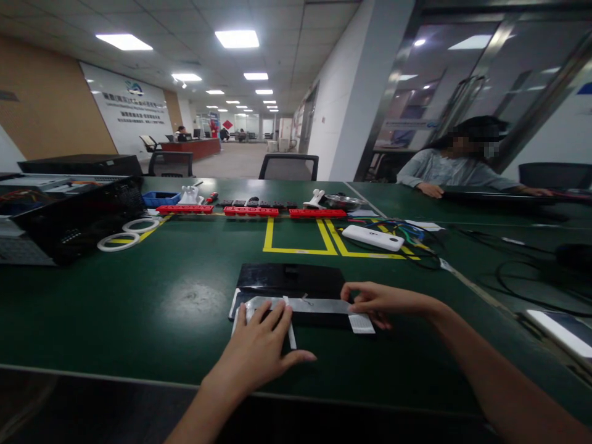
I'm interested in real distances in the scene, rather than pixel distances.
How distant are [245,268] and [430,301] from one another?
12.61 inches

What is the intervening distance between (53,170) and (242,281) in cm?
117.0

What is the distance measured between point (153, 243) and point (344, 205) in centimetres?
67.5

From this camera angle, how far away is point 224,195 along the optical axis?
3521 millimetres

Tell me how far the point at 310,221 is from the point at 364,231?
18.1 cm

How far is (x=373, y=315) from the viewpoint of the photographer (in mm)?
357

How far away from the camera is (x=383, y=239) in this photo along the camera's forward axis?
1.936 ft

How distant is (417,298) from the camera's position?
12.58 inches

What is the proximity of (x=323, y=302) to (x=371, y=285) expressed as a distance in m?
0.092

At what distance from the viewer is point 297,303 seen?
14.31 inches

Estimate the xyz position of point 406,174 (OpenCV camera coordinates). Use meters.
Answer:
(0.665, -0.394, 1.380)

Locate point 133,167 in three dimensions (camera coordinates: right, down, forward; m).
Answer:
(-1.050, -0.477, 1.111)

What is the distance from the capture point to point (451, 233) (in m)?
0.706

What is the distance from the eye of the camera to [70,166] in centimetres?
76.0

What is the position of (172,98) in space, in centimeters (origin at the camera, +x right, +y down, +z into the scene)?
(-405.0, -544.1, 590.6)

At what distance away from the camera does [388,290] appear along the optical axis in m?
0.341

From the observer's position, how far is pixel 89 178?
0.569 m
